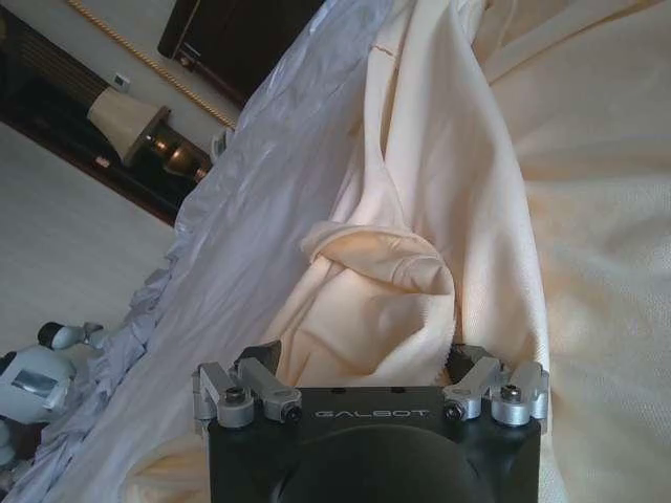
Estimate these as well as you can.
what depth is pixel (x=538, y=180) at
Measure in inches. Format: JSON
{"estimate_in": 9.0}
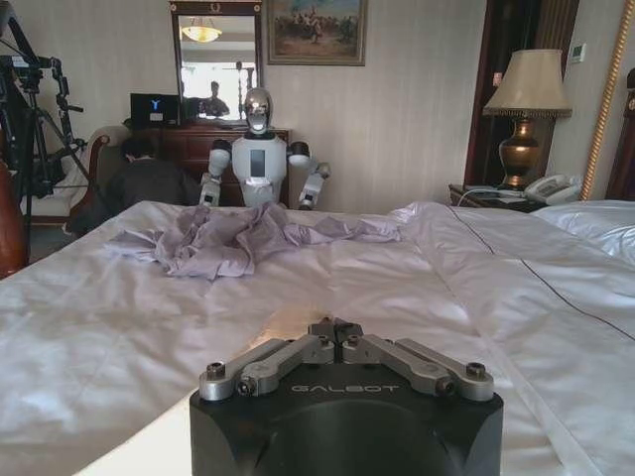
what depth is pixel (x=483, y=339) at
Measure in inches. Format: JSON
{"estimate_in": 26.5}
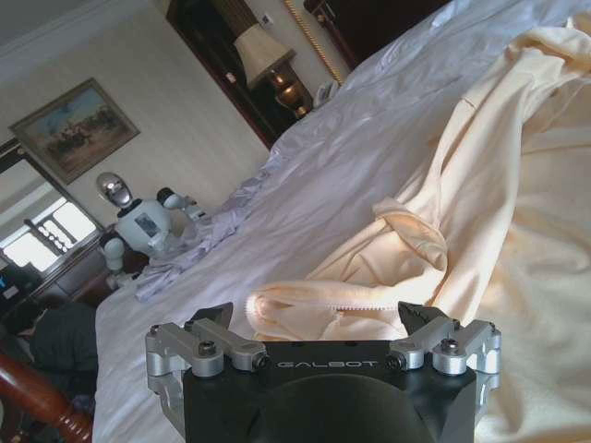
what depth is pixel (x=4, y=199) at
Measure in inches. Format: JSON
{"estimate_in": 114.4}
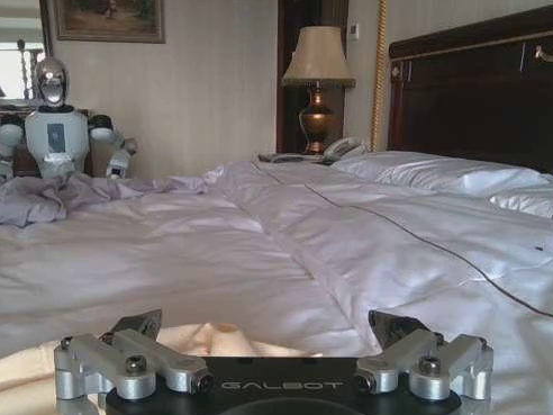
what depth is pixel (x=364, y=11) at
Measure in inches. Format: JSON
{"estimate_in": 100.2}
